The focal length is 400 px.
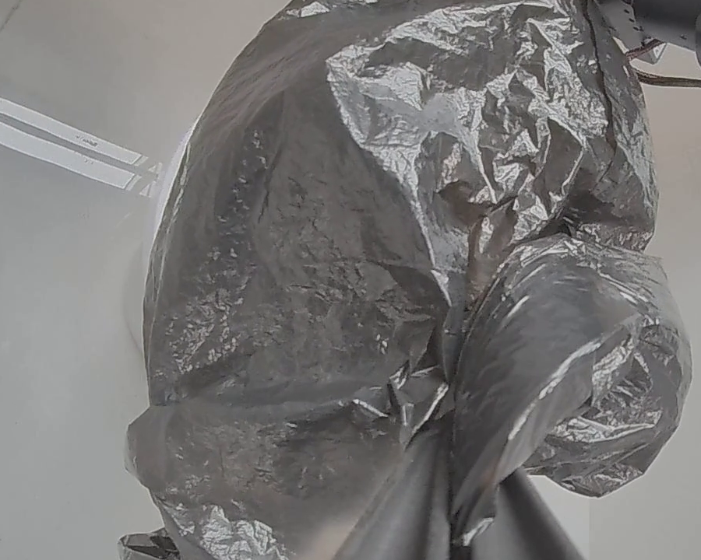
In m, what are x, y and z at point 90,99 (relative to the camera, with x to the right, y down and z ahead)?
(-0.270, -0.167, 0.359)

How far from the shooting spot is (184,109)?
423mm

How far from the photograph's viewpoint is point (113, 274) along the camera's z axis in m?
0.37

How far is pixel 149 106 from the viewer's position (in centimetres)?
39.9

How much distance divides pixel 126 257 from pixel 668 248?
1108 millimetres

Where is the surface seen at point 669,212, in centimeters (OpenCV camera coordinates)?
(82.6, -15.8, 83.0)

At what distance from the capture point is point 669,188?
83.5 cm

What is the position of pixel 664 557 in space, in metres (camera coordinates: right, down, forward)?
(0.706, 0.729, 0.702)

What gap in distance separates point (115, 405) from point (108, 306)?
0.09 meters

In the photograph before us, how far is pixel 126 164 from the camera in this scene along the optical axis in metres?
0.38

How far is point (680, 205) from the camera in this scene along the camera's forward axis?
2.675 feet

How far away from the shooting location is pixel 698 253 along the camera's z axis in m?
0.77

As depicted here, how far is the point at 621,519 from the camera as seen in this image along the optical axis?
0.81m

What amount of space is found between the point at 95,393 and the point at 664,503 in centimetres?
113.4

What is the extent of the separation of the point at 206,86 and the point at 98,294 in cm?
25.7

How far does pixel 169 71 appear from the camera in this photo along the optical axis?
1.356 ft
